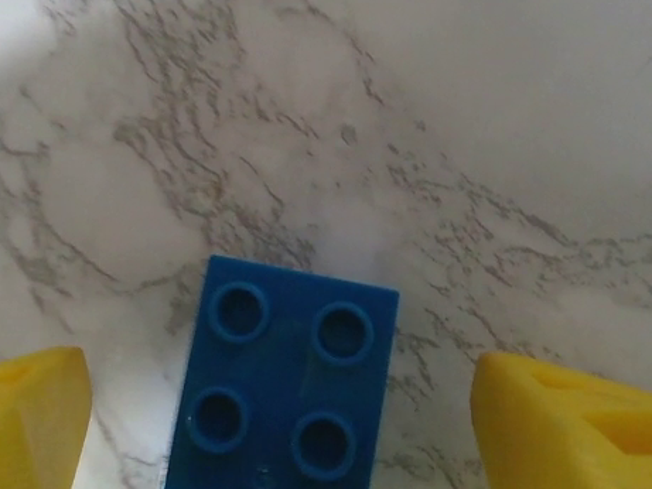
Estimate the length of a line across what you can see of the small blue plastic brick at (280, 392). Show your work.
Real size ≈ 3.0 cm
Edge pixels: (186, 377), (381, 410)
Apparent size = √((381 − 186)² + (410 − 377)²) = 198 px
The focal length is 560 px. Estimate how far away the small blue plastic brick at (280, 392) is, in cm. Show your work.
Depth = focal length × real size / apparent size = 560 × 3.0 / 198 = 8.5 cm
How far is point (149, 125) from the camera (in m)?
0.119
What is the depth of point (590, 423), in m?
0.068
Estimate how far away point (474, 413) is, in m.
0.093
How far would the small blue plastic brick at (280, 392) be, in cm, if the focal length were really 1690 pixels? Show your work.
Depth = focal length × real size / apparent size = 1690 × 3.0 / 198 = 25.6 cm
